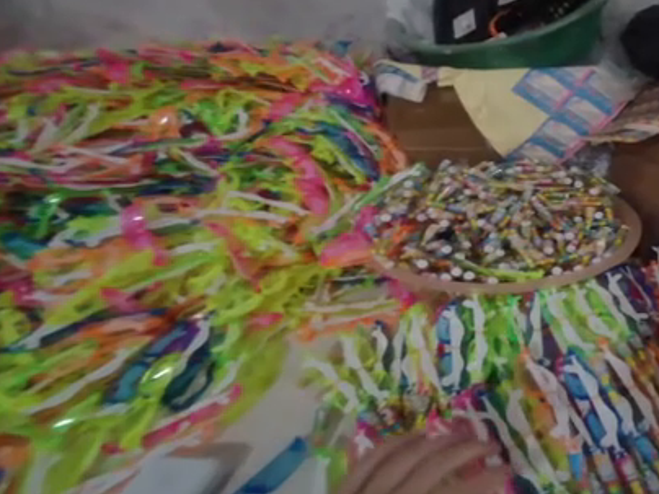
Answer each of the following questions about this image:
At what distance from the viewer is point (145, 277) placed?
78.7 cm

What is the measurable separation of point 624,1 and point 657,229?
1.754 feet

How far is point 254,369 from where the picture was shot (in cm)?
72.8

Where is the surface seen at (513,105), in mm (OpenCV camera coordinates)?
(257, -287, 746)

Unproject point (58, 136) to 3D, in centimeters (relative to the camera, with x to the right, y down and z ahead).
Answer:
(-39.7, -24.3, 110.5)

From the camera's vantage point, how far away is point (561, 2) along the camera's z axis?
0.652 meters

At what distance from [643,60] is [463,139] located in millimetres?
341

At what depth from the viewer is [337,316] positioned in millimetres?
790

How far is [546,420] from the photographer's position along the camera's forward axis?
0.427m

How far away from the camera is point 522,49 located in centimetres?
68.2

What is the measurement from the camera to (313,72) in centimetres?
99.1

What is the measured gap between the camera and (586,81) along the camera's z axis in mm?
714

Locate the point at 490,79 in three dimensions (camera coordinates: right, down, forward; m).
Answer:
(0.218, -0.331, 0.734)

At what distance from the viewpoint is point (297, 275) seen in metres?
0.820
